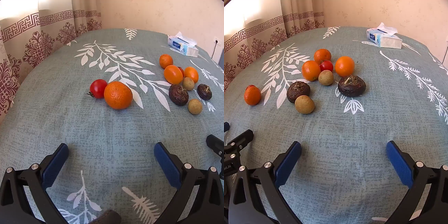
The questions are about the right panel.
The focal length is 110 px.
(1) Less than 51 centimetres between the lens and the tissue pack located at (385, 38)? Return a boolean.
Solution: True
(2) Less than 4 centimetres between the lens and the spot at pixel (325, 159)? Return a boolean.
Solution: False
(3) Less than 30 centimetres between the lens and the spot at pixel (344, 62)? Return a boolean.
Solution: True
